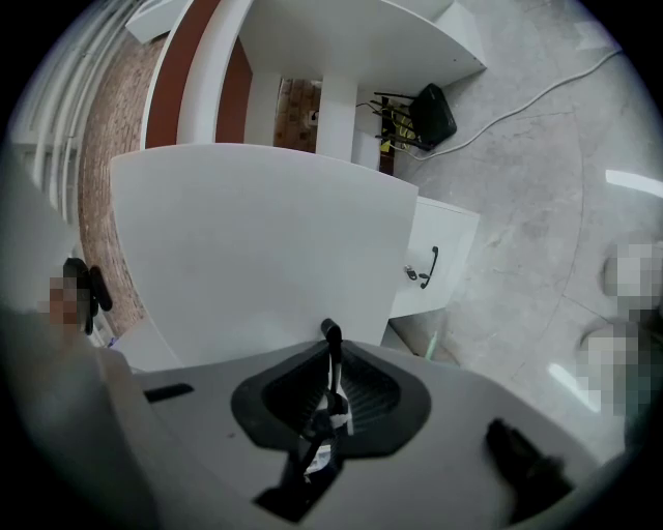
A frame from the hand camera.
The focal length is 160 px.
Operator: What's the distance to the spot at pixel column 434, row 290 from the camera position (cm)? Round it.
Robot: 41 cm.
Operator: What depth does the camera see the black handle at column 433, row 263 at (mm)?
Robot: 339 mm.
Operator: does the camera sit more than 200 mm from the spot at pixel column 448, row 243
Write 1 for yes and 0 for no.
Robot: 1
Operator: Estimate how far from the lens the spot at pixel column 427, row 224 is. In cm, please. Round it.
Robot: 31 cm.
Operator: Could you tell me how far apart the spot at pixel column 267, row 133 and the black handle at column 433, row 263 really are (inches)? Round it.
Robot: 29 in.
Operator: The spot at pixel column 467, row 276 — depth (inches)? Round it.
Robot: 15 in.
